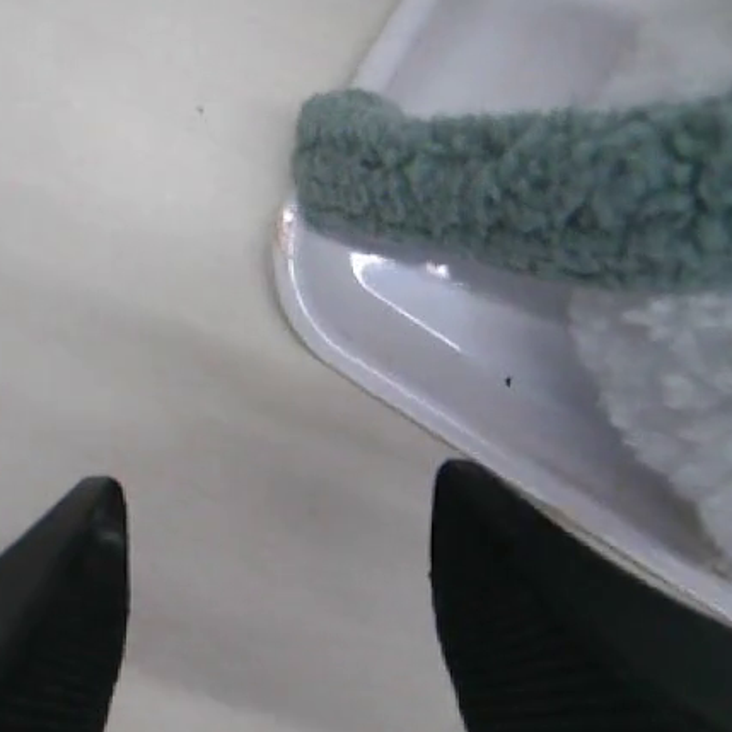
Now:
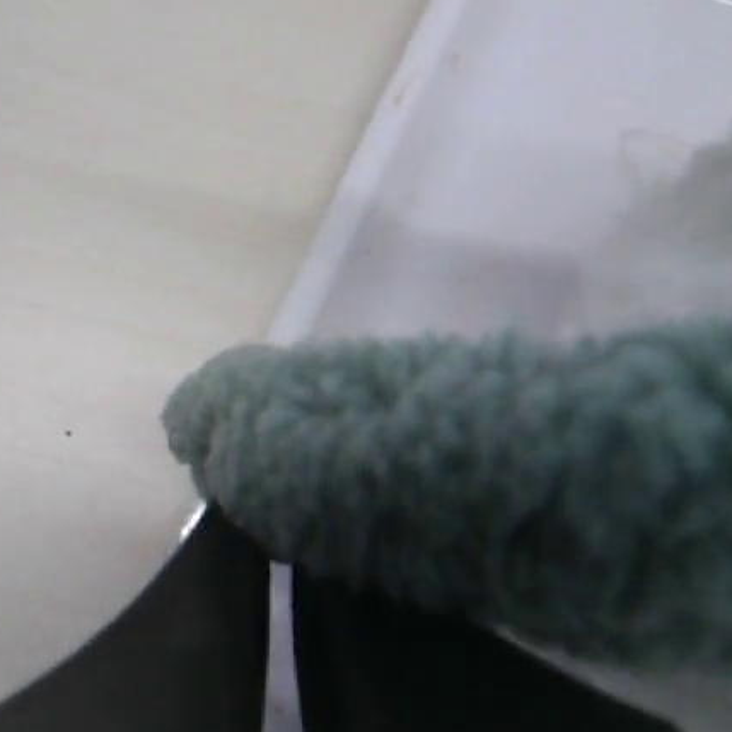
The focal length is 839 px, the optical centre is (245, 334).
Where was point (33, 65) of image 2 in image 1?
out of view
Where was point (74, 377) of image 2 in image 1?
[208, 61]
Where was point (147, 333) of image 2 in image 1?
[272, 31]
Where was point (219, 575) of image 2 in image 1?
on the gripper
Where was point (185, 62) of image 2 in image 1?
out of view
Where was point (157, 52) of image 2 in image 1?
out of view
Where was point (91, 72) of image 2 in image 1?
out of view
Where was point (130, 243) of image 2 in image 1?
out of view
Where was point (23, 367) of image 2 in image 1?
[166, 46]
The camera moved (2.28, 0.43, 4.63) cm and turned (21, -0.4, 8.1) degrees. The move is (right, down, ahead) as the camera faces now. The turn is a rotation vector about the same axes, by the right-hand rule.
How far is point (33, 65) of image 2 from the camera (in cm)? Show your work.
Same point in image 1: out of view, so can't triangulate
Depth ≈ 18.9 cm
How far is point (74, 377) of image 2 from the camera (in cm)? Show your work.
Same point in image 1: (208, 61)
Lens distortion: small
Corrected for the turn = (208, 61) rotated by (-21, 0.4, -8.1) degrees = (200, 384)
Disparity in x = 200 - 74 = 126 px
Pixels from centre = 200 - 245 = -45 px
Depth = (focal length × move right - pixels from centre × move ahead) / disparity = (839 × 2.28 - (-45) × 4.63) / 126 = (1912.92 - (-208.35)) / 126 = 2121.27 / 126 = 16.8 cm
